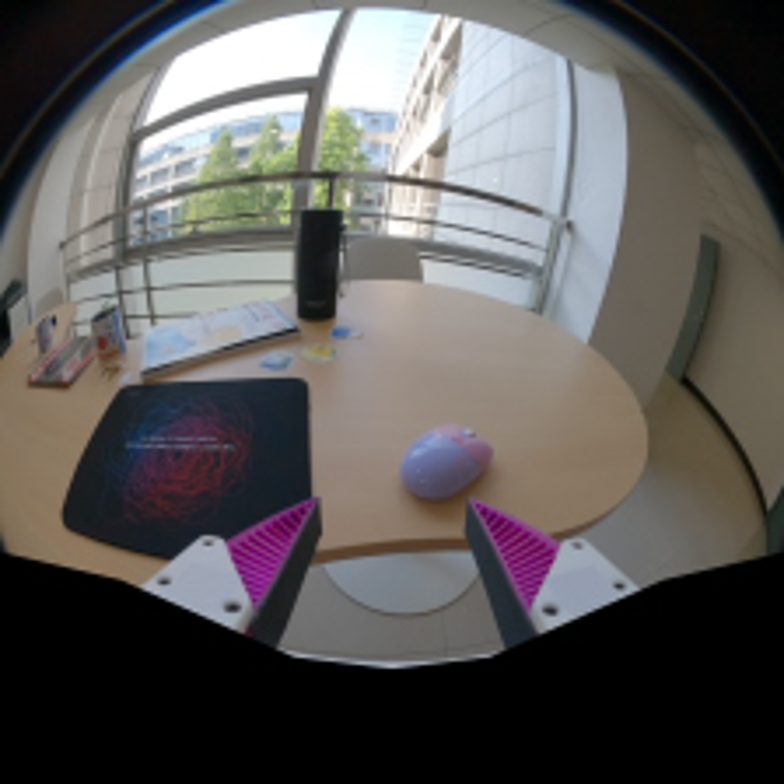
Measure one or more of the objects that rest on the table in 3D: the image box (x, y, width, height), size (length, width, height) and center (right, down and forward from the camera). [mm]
purple computer mouse: [399, 424, 95, 76], [81, 56, 38], [50, 66, 271] mm

